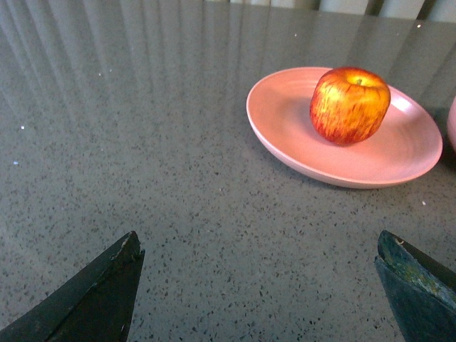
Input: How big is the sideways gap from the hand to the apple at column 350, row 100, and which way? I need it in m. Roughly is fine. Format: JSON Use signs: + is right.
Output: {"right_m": 0.10}
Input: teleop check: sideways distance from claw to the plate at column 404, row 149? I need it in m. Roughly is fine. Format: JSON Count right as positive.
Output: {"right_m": 0.17}
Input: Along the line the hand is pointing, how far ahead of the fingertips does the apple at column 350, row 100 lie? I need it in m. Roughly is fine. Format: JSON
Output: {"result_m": 0.17}
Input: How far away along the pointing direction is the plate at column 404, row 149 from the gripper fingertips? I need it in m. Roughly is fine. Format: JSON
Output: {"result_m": 0.18}
